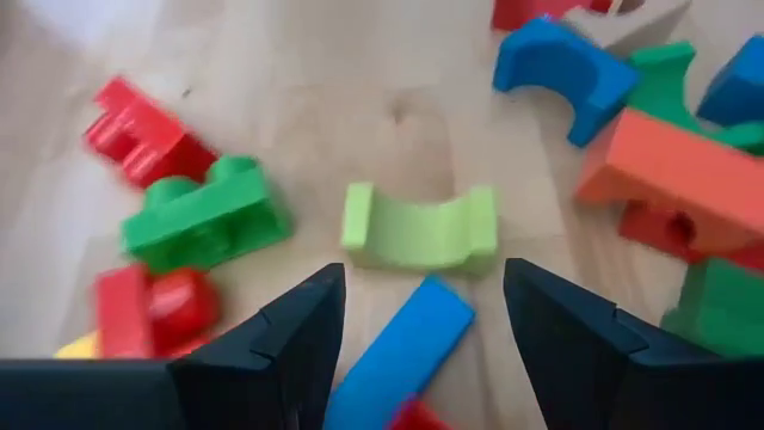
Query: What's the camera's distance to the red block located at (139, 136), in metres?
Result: approximately 0.185 metres
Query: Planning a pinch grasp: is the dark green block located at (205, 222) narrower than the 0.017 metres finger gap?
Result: no
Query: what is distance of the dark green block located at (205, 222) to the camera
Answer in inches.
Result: approximately 6.3 inches
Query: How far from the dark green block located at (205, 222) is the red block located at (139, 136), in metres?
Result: approximately 0.066 metres
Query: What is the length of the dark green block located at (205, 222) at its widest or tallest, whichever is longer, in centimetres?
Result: approximately 6.3 centimetres
